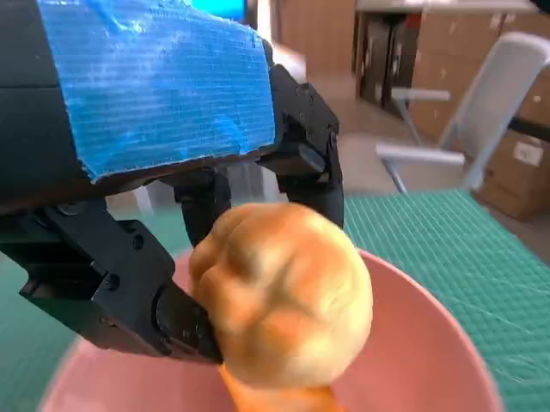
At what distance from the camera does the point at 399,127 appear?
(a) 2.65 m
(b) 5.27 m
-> (a)
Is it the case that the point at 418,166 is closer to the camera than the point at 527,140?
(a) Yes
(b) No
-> (a)
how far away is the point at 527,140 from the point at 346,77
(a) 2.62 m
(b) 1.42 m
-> (a)
